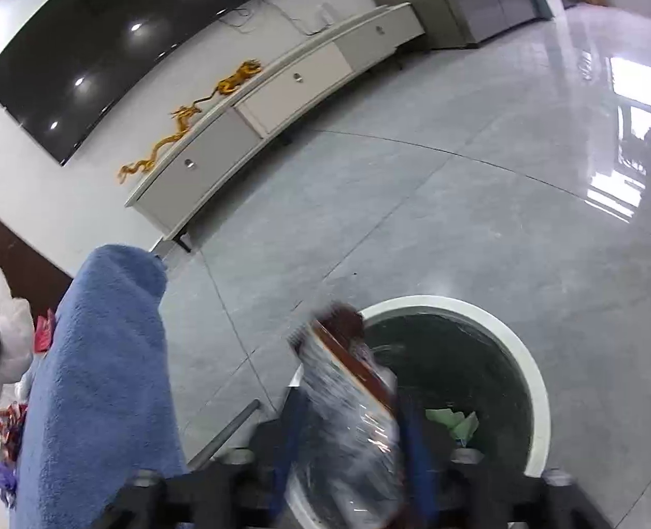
Operator: Report the depth value at the spot at pixel (357, 331).
A: 135 mm B: 81 mm
Robot: A: 135 mm
Operator: Report the depth value at the spot at pixel (417, 143).
A: 631 mm B: 964 mm C: 271 mm D: 413 mm
Robot: B: 964 mm
Operator: Report the depth value at the spot at pixel (134, 331).
A: 707 mm B: 344 mm
Robot: B: 344 mm
Operator: Report the depth value at the spot at pixel (238, 93).
A: 10617 mm B: 2573 mm C: 5227 mm D: 1267 mm
Robot: D: 1267 mm
Operator: Report the depth value at the spot at pixel (140, 82).
A: 360 mm B: 196 mm C: 662 mm D: 1216 mm
Robot: D: 1216 mm
Operator: Report the depth value at the spot at pixel (335, 108).
A: 738 mm B: 2309 mm C: 1079 mm D: 1579 mm
Robot: D: 1579 mm
